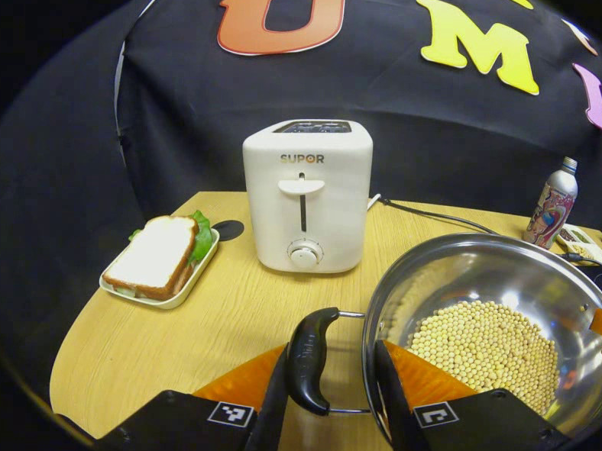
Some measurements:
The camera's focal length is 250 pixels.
the spot at (232, 356) → the spot at (161, 342) length (mm) = 77
the spot at (161, 342) z-depth (mm) = 181
the spot at (232, 356) depth estimate (mm) = 174
the spot at (337, 219) depth (from camera) (mm) = 220
the spot at (312, 426) distance from viewpoint (mm) = 116
